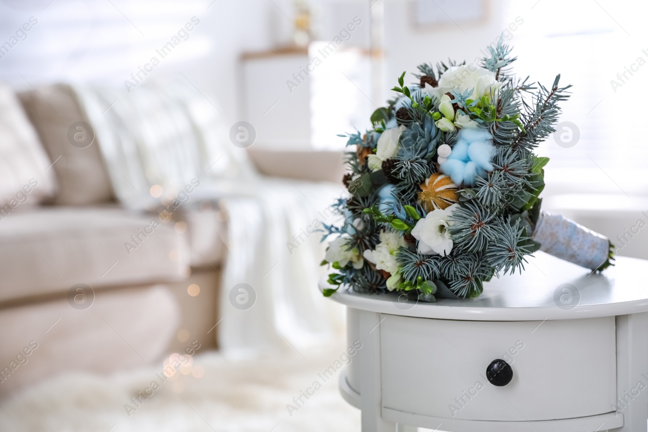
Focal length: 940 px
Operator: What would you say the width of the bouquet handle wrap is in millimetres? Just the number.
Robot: 44
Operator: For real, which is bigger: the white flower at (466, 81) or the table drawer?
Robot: table drawer
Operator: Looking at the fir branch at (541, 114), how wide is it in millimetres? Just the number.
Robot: 40
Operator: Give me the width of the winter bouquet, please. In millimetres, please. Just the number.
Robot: 283
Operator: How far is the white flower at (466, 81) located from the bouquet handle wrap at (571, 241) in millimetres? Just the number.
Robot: 237
